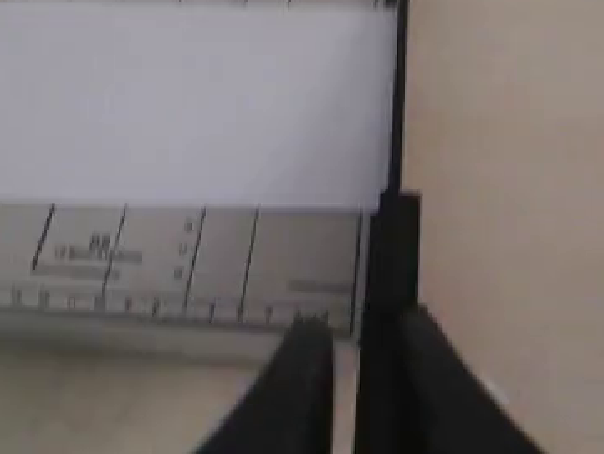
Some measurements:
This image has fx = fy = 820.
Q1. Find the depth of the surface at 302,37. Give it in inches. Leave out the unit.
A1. 14.4

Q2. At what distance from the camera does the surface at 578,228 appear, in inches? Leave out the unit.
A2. 13.7

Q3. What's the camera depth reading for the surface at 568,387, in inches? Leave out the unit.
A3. 12.5

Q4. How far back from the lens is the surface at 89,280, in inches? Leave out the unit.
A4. 12.4

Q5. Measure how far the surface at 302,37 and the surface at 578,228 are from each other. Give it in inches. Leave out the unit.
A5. 5.8

